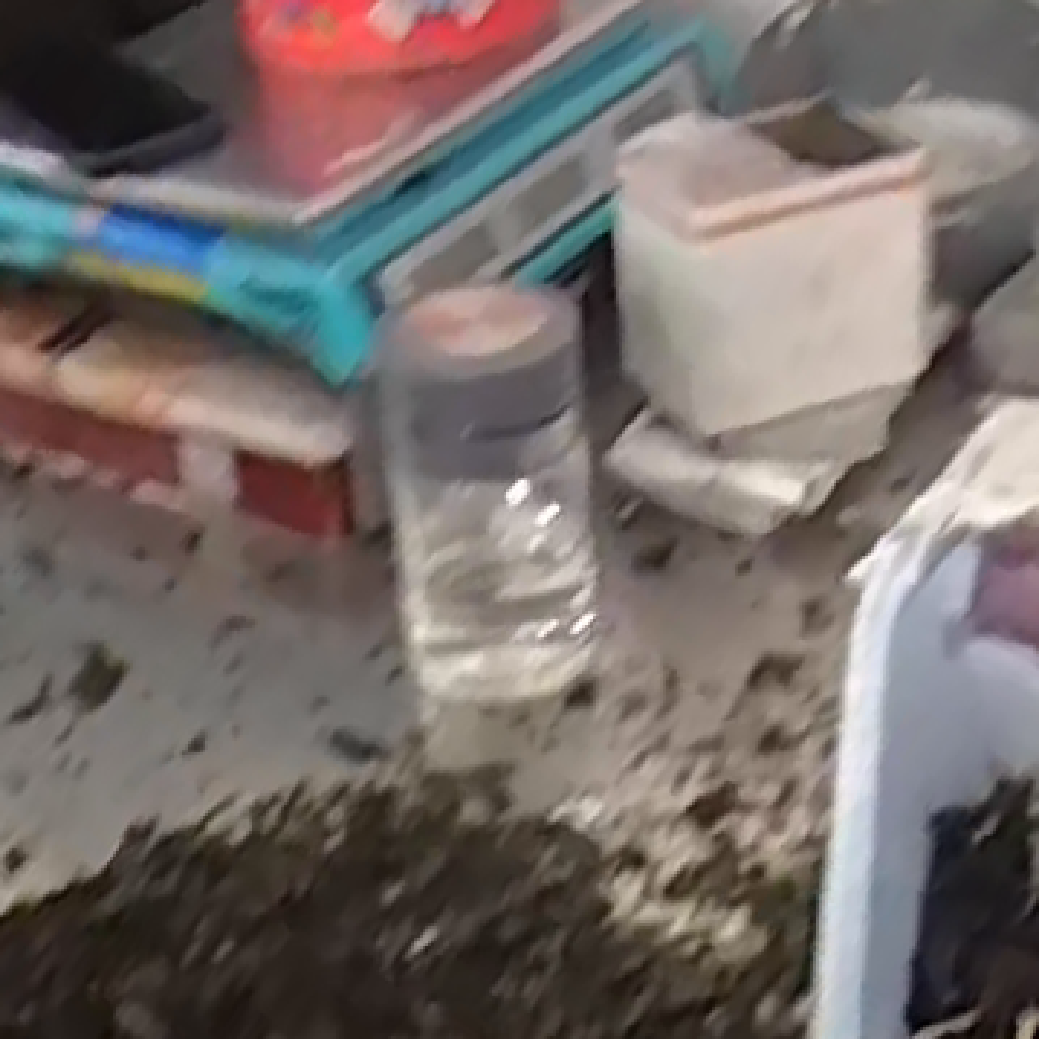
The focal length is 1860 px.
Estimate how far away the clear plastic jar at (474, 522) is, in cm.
75.4
